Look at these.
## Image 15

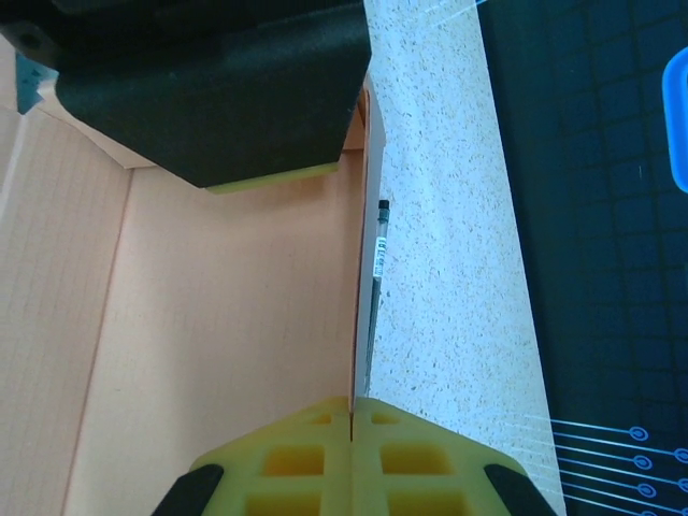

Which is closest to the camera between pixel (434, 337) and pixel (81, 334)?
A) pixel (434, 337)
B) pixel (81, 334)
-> B) pixel (81, 334)
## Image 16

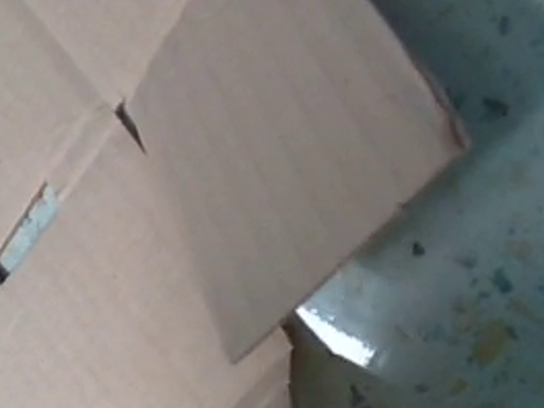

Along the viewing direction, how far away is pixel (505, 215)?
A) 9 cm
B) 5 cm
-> A) 9 cm
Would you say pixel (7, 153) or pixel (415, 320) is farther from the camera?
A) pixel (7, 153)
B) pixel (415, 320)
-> A) pixel (7, 153)
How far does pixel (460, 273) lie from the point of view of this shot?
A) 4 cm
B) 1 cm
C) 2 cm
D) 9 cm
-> D) 9 cm
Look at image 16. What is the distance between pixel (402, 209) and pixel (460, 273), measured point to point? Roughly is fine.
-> 1 cm
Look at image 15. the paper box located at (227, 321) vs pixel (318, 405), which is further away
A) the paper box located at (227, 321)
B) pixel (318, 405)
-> A) the paper box located at (227, 321)
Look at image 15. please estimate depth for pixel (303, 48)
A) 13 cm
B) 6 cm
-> B) 6 cm
